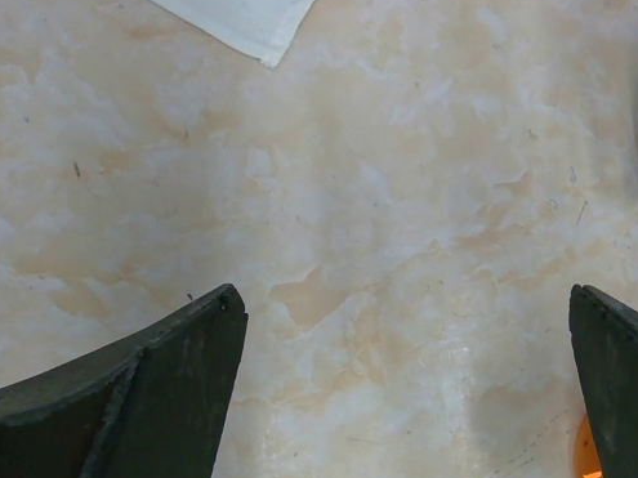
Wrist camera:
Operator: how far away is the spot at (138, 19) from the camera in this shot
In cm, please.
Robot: 31.6 centimetres
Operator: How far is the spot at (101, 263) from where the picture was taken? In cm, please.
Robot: 29.9 centimetres
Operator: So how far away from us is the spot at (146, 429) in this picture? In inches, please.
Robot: 3.9 inches
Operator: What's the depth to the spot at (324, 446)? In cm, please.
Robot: 30.3 centimetres
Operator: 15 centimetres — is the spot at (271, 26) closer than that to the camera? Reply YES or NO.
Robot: NO
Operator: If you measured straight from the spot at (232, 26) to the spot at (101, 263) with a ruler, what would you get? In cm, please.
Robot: 14.7 centimetres
